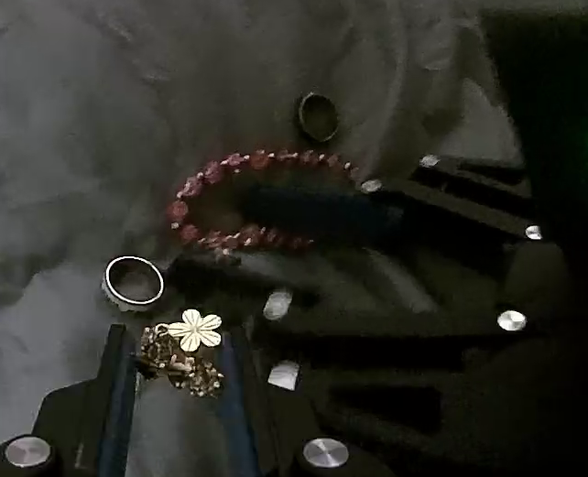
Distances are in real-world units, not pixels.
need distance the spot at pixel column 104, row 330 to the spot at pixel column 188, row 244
Roughly 42 mm in a straight line.
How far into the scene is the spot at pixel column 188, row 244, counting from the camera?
The spot at pixel column 188, row 244 sits about 188 mm away.
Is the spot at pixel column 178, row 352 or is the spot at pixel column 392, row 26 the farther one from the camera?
My answer is the spot at pixel column 392, row 26.
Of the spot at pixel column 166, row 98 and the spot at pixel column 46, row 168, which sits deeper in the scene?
The spot at pixel column 166, row 98, by depth.
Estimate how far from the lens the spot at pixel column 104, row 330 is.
Maybe 163 mm.
